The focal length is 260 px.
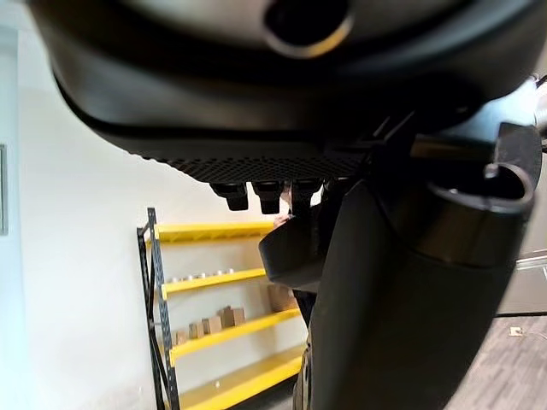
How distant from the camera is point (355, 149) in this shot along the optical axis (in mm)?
69

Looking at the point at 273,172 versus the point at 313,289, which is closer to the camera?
the point at 273,172

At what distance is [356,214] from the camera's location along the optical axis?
0.234 feet

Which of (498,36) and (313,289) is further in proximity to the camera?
(313,289)

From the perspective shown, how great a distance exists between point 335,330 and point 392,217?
3.8 cm

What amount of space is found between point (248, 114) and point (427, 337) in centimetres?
6.9

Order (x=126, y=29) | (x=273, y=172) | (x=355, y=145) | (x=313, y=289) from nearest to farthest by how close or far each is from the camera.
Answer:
(x=126, y=29), (x=355, y=145), (x=273, y=172), (x=313, y=289)

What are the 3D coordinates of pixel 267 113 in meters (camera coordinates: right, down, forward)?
(-0.004, -0.026, 0.065)

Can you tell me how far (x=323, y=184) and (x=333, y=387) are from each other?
74mm

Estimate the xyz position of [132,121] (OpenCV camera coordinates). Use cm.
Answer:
(-3.7, -2.3, 6.3)

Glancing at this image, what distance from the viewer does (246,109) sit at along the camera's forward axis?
6.4 centimetres

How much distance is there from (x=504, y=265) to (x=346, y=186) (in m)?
0.055

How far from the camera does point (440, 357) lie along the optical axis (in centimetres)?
6.3

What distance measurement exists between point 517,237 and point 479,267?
0.036 ft

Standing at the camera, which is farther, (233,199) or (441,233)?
(233,199)

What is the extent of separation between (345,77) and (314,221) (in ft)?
0.296

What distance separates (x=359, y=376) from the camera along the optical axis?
70 millimetres

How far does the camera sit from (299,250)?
15.9 centimetres

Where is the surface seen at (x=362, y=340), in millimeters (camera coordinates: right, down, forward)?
(20, 32, 67)

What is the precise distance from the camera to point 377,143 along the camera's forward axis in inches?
2.67

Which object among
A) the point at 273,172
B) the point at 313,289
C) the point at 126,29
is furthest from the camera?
the point at 313,289

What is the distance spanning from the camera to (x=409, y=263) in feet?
0.191

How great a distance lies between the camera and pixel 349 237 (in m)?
0.074
